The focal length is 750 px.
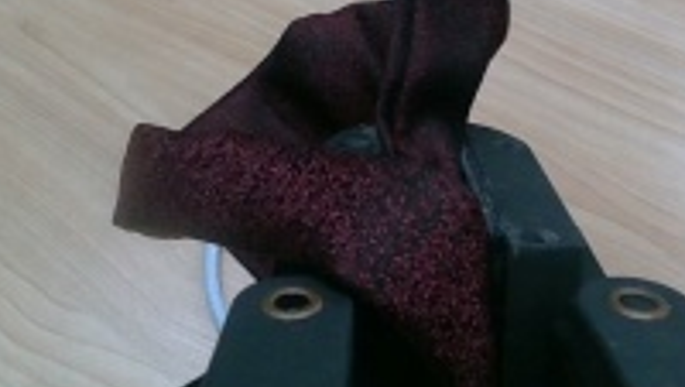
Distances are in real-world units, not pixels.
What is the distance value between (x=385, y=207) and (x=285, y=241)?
0.042 feet

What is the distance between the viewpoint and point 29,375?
259mm

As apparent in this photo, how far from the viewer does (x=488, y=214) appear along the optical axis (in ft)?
0.279

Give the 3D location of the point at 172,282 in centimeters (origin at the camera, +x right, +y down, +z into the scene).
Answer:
(-6.2, 3.3, 27.8)

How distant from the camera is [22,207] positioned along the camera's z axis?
0.994ft

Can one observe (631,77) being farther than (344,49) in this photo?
Yes

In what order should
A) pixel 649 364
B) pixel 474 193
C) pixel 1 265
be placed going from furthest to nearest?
pixel 1 265 → pixel 474 193 → pixel 649 364

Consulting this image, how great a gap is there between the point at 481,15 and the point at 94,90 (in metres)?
0.281

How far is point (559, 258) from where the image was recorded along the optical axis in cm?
7.7

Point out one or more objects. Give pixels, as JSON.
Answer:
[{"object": "strap", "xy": [392, 152]}]

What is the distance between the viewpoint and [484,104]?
12.84 inches

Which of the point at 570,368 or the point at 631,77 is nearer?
the point at 570,368

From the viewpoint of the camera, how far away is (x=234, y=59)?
34.9cm

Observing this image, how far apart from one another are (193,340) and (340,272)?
0.193 m

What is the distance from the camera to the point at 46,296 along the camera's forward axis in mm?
277

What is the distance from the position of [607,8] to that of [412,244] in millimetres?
324

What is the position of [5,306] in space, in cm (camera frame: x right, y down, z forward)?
(-12.2, 4.1, 27.5)

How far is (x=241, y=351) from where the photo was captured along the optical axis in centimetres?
7.0
